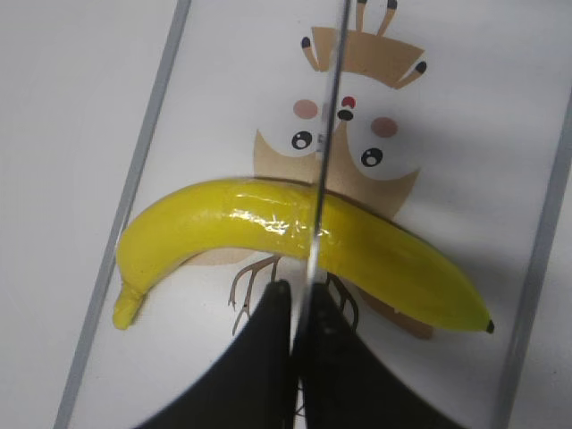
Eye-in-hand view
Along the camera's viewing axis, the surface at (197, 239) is 209 mm out.
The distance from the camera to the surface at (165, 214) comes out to 211 mm.
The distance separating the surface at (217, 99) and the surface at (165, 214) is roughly 74 mm.
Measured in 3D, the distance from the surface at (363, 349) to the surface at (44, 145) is 245 mm.
